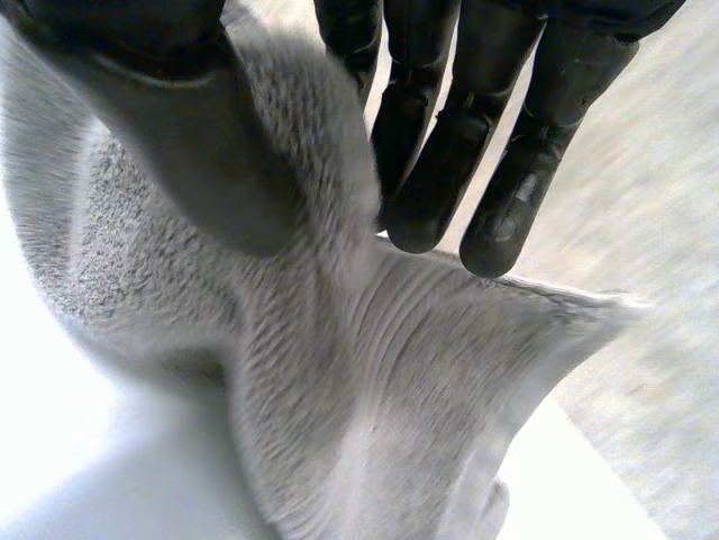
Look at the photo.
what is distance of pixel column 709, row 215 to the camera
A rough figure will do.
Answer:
21 in
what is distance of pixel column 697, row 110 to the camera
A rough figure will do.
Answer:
21 in
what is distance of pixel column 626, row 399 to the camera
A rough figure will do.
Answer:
23 in
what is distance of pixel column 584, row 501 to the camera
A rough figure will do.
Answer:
19 in
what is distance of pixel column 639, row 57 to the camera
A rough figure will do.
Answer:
22 in
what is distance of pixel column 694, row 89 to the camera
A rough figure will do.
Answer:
21 in
